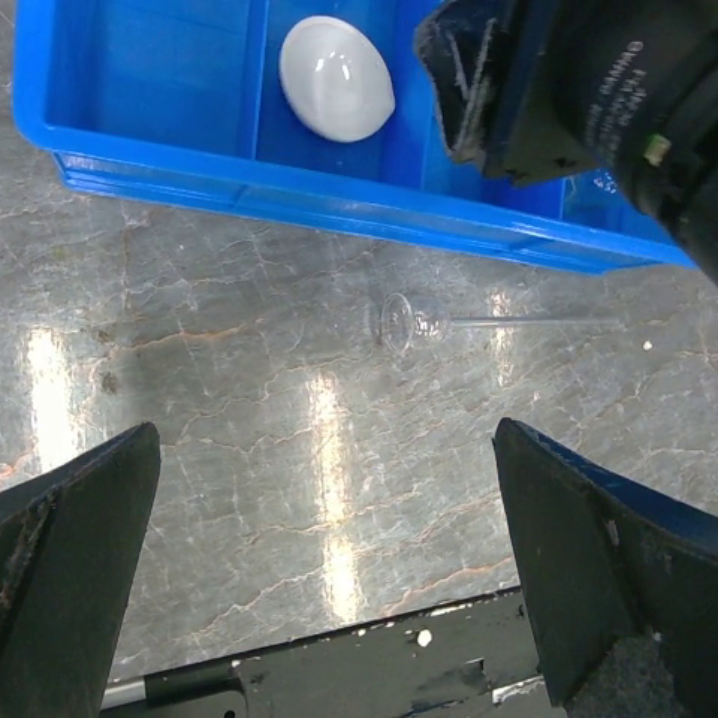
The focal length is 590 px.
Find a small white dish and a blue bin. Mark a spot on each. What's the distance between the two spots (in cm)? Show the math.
Small white dish: at (335, 78), depth ~ 30.1 cm
Blue bin: at (153, 97), depth ~ 29.9 cm
Difference in the image plane ~ 9.4 cm
Depth difference = 30.1 - 29.9 = 0.2 cm
Distance = sqrt(difference in the image plane**2 + depth difference**2) = sqrt(9.4**2 + 0.2**2) = 9.4 cm
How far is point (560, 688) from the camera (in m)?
0.108
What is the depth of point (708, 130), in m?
0.131
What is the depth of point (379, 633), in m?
0.355
